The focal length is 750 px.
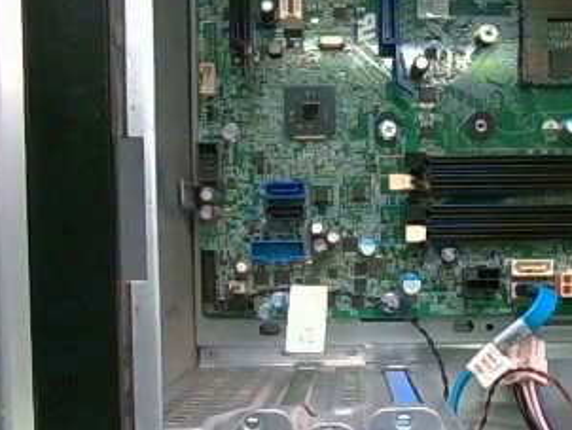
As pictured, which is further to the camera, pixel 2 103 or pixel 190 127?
pixel 2 103

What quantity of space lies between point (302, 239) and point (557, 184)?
0.108 meters

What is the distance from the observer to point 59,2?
0.169 m

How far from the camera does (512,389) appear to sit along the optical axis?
0.314m

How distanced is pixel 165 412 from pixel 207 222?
11.9 cm

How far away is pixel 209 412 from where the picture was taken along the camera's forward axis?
20.9 centimetres

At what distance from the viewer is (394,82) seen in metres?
0.317

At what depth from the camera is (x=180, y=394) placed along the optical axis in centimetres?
24.8

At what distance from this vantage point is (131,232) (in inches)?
6.66

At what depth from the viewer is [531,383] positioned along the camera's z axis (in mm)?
298

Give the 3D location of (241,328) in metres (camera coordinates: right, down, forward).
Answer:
(-0.019, 0.049, 0.322)

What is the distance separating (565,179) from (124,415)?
21.4 cm

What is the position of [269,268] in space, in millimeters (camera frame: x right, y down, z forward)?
(-6, 23, 316)

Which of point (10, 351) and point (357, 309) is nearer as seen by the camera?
point (357, 309)

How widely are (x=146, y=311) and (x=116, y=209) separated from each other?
2.3cm

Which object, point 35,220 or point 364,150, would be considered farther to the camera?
point 364,150

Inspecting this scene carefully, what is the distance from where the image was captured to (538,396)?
29.6cm
